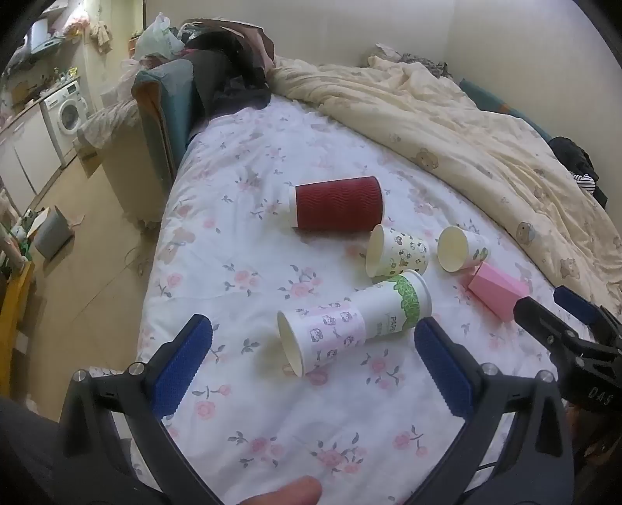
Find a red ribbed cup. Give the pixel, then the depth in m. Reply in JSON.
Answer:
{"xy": [336, 203], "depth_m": 0.314}

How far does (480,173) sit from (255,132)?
53.7 centimetres

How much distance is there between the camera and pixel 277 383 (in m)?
0.212

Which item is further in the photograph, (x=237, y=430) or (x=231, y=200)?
(x=231, y=200)

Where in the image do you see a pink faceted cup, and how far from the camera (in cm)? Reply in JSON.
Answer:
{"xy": [498, 291], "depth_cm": 27.2}

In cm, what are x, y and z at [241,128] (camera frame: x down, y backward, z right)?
(-29.5, -51.5, -17.5)

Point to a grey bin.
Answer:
(53, 233)

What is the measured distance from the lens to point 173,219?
326 millimetres

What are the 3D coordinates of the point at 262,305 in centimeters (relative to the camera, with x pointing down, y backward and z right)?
(6.5, -26.6, -5.7)

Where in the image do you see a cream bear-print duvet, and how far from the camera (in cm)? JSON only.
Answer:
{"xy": [467, 128], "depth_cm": 65.8}

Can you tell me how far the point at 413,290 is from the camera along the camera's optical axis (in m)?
0.233

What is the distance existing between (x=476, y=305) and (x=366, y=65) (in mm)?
1524

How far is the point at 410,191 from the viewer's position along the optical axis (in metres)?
0.458

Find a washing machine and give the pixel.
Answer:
[68,111]

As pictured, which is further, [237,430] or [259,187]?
[259,187]

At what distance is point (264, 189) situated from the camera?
1.302 feet

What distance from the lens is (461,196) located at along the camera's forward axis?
452 millimetres

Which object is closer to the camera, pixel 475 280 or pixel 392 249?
pixel 392 249

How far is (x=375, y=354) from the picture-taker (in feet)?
0.819

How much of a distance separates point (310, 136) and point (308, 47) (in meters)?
1.038

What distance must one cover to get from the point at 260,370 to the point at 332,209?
0.217 m

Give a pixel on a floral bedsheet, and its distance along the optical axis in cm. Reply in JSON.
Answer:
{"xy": [241, 241], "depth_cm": 32.2}

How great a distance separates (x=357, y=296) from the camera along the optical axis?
0.785ft
